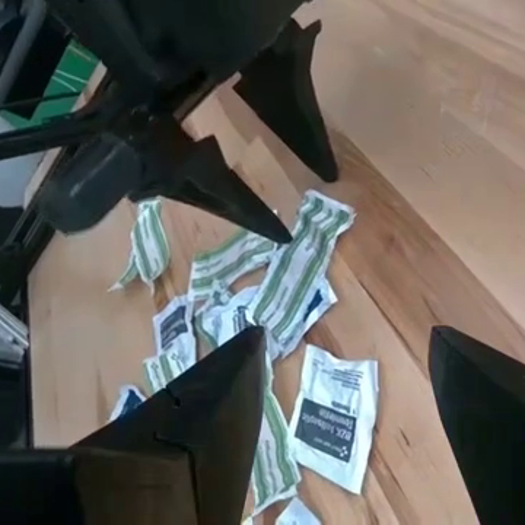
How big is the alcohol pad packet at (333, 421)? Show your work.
Physical size ≈ 5.2 cm
Opposite edges: (322, 474), (346, 360)
Size in the image = sqrt((346 - 322)^2 + (474 - 360)^2) = 116 px
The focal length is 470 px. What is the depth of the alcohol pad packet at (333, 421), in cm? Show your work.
Distance from the camera = focal length * physical size / size in the image = 470 * 5.2 / 116 = 21.1 cm
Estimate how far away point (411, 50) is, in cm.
25.8
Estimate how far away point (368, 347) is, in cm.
22.3
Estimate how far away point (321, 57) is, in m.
0.311
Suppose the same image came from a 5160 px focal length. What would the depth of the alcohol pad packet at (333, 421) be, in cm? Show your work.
Distance from the camera = focal length * physical size / size in the image = 5160 * 5.2 / 116 = 231.3 cm
